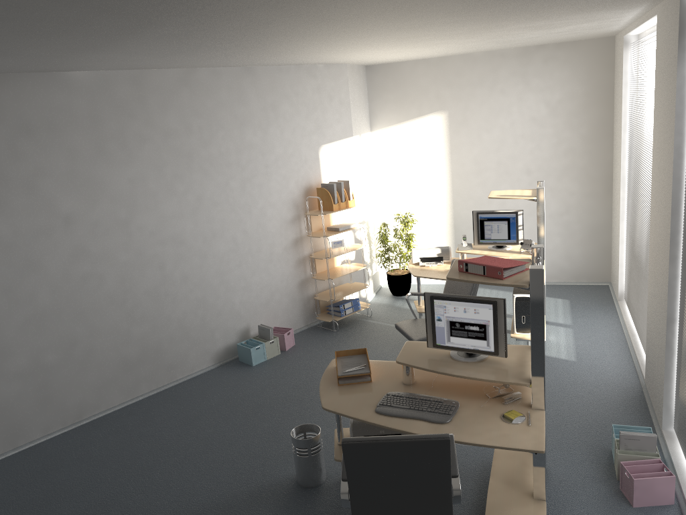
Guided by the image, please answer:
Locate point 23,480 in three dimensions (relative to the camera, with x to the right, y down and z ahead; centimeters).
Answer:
(-241, 168, 449)

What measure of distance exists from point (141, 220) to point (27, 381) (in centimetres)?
165

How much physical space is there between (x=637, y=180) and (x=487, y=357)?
3.10 metres

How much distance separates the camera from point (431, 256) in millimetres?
6557

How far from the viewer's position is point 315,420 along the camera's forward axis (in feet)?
16.3

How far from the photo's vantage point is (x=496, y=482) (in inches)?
147

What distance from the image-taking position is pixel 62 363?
16.8 ft

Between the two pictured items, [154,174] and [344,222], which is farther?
[344,222]

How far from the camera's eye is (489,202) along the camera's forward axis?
25.5 feet

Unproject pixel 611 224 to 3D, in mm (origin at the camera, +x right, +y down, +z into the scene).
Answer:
(3337, -411, 7371)

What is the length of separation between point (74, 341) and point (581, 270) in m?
5.97

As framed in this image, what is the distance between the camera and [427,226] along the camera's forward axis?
26.6ft

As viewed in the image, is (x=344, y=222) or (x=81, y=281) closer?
(x=81, y=281)

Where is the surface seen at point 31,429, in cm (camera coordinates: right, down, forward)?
(-262, 144, 499)

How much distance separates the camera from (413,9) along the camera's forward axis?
333 cm

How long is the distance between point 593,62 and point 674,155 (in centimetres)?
368

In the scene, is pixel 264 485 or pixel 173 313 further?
pixel 173 313

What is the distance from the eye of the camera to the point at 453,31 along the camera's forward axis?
4.67 metres

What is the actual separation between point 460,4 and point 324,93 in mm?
3681

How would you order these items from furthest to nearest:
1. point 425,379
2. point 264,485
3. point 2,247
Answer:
1. point 2,247
2. point 264,485
3. point 425,379

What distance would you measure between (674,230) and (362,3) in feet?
8.28

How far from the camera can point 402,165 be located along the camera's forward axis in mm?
8000

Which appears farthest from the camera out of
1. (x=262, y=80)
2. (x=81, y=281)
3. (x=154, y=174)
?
(x=262, y=80)
